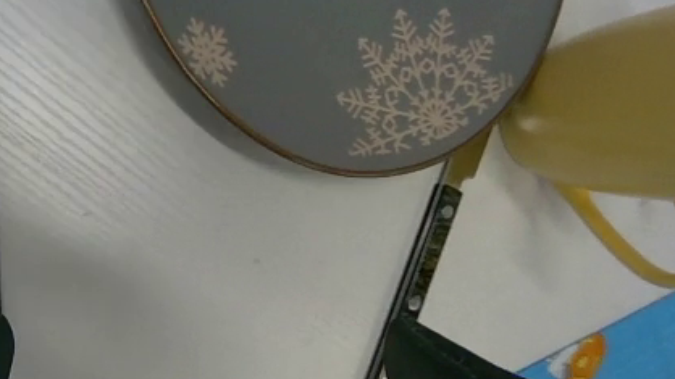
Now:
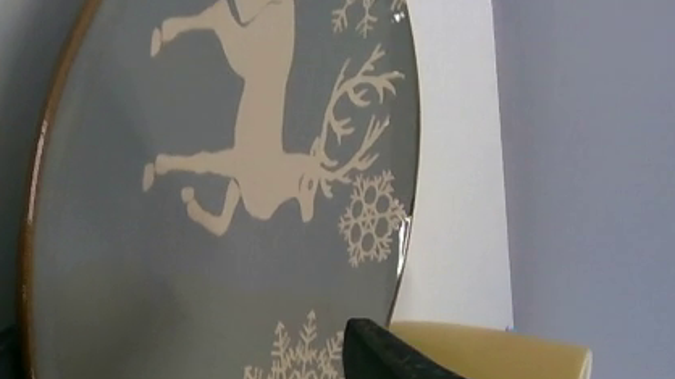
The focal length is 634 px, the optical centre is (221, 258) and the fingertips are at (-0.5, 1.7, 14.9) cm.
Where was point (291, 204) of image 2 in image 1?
out of view
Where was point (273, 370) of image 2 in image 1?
[397, 50]
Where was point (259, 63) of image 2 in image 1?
out of view
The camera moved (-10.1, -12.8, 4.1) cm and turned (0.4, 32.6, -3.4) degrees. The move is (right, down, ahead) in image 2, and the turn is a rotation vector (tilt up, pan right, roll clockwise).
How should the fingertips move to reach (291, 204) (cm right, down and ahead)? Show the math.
Same point in image 1: out of view, so can't triangulate
Estimated depth ≈ 22.7 cm
Right of the camera = (x − centre x) × depth / focal length = (291 − 221) × 22.7 / 634 = 2.5 cm
Down from the camera = (y − centre y) × depth / focal length = (204 − 258) × 22.7 / 634 = -1.9 cm
From the fingertips = (right, down, depth) − fingertips = (2.5, -1.9, 22.7) − (-0.5, 1.7, 14.9) = (3.0, -3.6, 7.8) cm
Would closing now pinch that exact spot? no
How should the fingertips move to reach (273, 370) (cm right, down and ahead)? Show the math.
Same point in image 1: (397, 50)
Lens distortion: small
Without the rotation = (397, 50) rotated by (-0.4, -32.6, 3.4) degrees = (39, 54)
Shift in y = 54 − 370 = -316 px
Pixels from centre = 54 − 258 = -204 px
Depth = (focal length × move down − pixels from centre × move ahead) / shift = (634 × (-12.8) − (-204) × 4.1) / (-316) = (-8115.2 − (-836.4)) / (-316) = -7278.8 / (-316) = 23.0 cm
Right of the camera = (x − centre x) × depth / focal length = (273 − 221) × 23.0 / 634 = 1.9 cm
Down from the camera = (y − centre y) × depth / focal length = (370 − 258) × 23.0 / 634 = 4.1 cm
From the fingertips = (right, down, depth) − fingertips = (1.9, 4.1, 23.0) − (-0.5, 1.7, 14.9) = (2.4, 2.4, 8.1) cm
Would closing now pinch that exact spot? no
